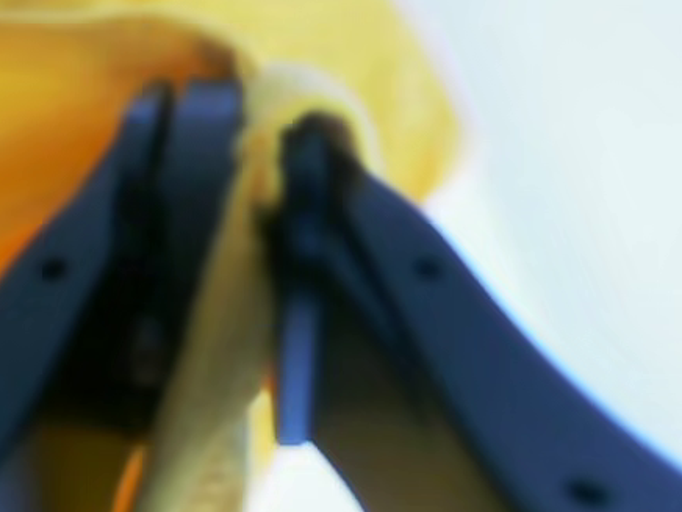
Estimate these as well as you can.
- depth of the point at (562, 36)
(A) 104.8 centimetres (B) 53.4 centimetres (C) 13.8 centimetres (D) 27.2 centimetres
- (B)
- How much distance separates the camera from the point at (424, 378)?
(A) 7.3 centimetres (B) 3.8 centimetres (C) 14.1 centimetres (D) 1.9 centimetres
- (A)
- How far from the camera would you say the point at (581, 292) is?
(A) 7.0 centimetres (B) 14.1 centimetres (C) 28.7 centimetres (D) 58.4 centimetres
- (D)
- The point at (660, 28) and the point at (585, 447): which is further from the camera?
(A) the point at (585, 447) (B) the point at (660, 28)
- (B)
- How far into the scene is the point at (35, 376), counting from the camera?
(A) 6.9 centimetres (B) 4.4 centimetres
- (A)
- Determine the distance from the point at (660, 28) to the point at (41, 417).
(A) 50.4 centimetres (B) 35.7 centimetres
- (A)
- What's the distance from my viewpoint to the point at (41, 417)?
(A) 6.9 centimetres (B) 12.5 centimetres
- (A)
